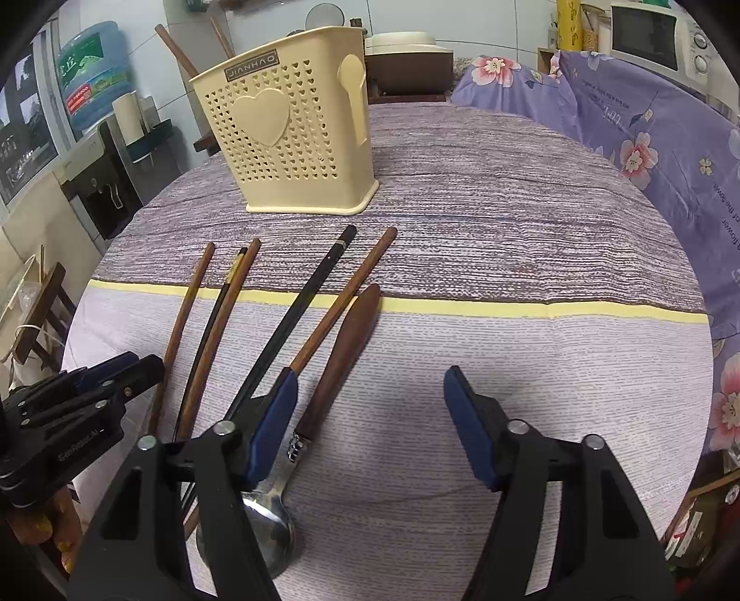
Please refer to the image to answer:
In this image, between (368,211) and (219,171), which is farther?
(219,171)

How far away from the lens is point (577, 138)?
0.595 metres

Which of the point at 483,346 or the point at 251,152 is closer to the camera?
the point at 483,346

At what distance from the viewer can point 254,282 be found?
0.196 meters

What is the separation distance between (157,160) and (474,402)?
111.4cm

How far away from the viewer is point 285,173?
21.9cm

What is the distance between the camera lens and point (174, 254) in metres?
0.247

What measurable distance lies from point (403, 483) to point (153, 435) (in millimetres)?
153

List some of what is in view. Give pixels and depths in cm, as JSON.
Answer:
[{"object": "cream utensil holder", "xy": [292, 139], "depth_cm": 19.0}]

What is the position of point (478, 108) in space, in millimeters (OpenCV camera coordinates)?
(208, -366, 430)

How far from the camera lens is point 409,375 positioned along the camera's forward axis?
137 millimetres

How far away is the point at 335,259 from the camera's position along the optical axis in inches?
7.70

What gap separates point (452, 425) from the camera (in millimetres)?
117

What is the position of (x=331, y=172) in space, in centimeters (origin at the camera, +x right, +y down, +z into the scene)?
(-3.1, -9.9, 20.7)

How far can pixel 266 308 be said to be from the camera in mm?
179

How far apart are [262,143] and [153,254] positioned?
0.190 m

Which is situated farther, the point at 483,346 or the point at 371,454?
the point at 483,346

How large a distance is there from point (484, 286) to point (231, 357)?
161 millimetres
